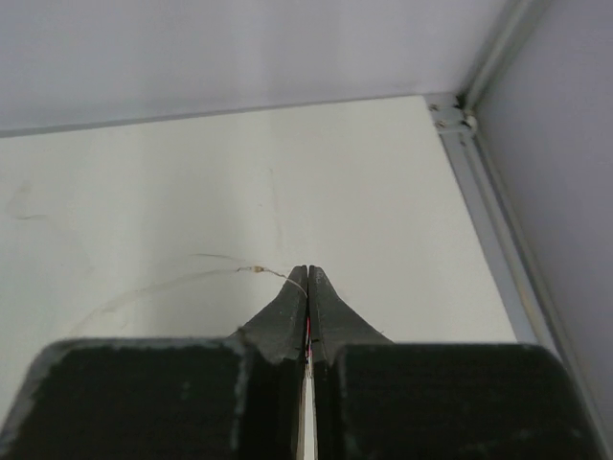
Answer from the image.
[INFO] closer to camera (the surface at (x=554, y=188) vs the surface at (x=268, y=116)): the surface at (x=554, y=188)
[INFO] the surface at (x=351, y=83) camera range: 20 inches
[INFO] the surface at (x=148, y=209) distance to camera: 17 inches
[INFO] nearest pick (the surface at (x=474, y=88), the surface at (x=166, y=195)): the surface at (x=166, y=195)
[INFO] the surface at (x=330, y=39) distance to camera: 17 inches
